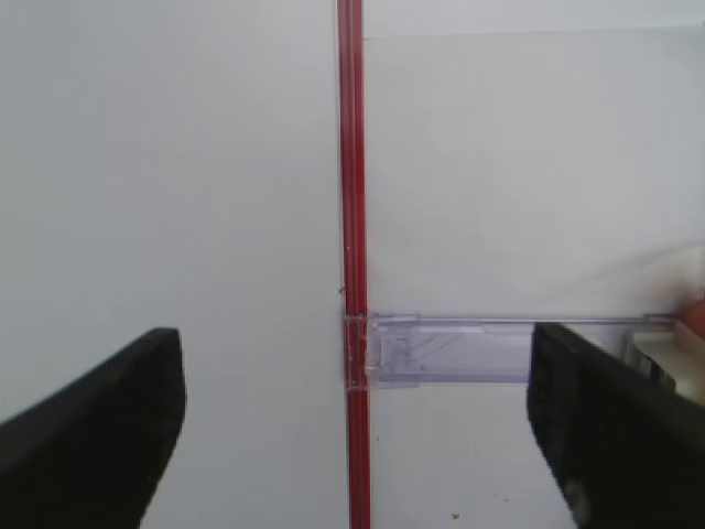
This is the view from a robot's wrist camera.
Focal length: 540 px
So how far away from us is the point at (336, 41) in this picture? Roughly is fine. Somewhere near 9 inches.
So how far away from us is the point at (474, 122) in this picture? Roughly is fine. Somewhere near 9 inches.
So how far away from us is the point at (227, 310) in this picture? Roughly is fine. Somewhere near 10 inches.
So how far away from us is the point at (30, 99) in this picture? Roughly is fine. Somewhere near 9 inches.
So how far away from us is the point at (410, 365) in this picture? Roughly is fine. Somewhere near 11 inches.
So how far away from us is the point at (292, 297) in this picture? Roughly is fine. Somewhere near 10 inches.
